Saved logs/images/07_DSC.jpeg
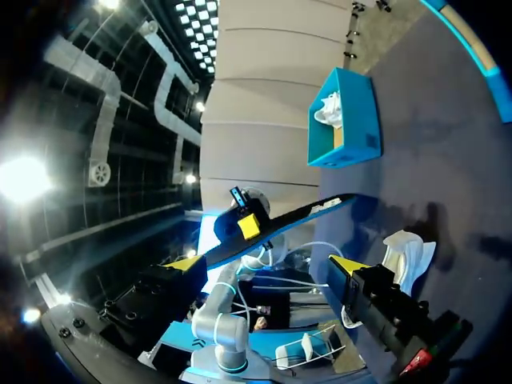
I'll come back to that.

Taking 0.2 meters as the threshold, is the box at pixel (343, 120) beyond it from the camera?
yes
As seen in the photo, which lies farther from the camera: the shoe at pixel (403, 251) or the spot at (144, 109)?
The farther one is the spot at (144, 109).
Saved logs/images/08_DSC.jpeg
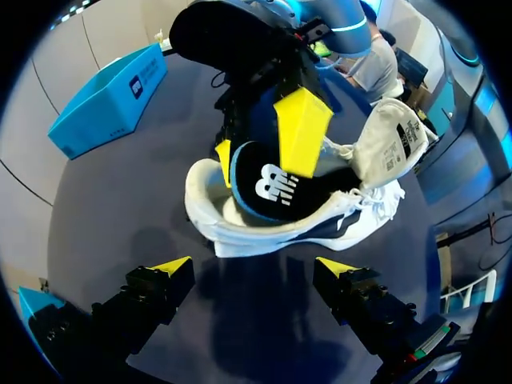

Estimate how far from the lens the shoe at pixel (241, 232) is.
Looks like 0.13 meters.
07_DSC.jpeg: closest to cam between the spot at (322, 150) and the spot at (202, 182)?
The nearer one is the spot at (322, 150).
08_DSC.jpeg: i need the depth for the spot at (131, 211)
The camera is 0.22 meters from the spot at (131, 211).
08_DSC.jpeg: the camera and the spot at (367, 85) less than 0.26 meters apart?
no
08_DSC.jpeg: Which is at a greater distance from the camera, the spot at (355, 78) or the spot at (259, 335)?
The spot at (355, 78) is farther.
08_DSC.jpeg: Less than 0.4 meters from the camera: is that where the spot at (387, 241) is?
yes
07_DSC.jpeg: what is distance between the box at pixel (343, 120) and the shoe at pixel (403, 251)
About 0.36 meters, straight-line.
